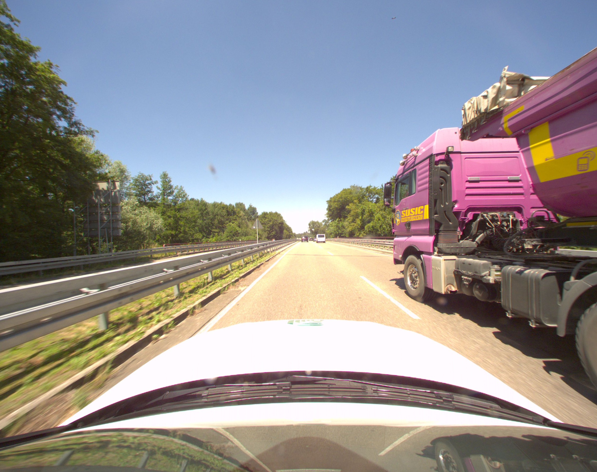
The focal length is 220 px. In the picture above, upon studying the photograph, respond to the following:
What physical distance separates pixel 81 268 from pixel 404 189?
17797 mm

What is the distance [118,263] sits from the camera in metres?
15.6

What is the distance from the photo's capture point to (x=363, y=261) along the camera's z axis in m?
11.4

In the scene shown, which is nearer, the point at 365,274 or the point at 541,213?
the point at 541,213

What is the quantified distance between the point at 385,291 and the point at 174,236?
49812 millimetres

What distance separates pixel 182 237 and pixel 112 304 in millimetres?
48986

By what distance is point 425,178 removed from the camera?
510 cm

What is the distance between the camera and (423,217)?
4713mm

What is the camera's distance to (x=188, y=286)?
6.30 m

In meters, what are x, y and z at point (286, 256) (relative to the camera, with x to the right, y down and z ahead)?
(-1.12, 1.48, 15.36)

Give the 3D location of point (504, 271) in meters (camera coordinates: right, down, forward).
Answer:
(2.78, 0.50, 3.07)

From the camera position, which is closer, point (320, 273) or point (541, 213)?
point (541, 213)

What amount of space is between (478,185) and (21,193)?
68.1 ft

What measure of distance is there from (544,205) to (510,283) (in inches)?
56.2

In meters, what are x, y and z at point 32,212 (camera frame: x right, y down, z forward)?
(-15.43, -1.24, 12.74)

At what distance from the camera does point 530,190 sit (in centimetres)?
354

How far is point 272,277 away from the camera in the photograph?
25.5 feet

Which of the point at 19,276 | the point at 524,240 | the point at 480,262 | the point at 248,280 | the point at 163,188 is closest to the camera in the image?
the point at 480,262

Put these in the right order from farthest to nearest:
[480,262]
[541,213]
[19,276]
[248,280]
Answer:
[19,276], [248,280], [541,213], [480,262]

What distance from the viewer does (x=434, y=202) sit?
4.33 m

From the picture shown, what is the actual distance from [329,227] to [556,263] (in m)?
59.5

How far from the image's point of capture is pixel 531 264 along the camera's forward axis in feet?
8.95

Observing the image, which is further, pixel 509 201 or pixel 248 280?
pixel 248 280
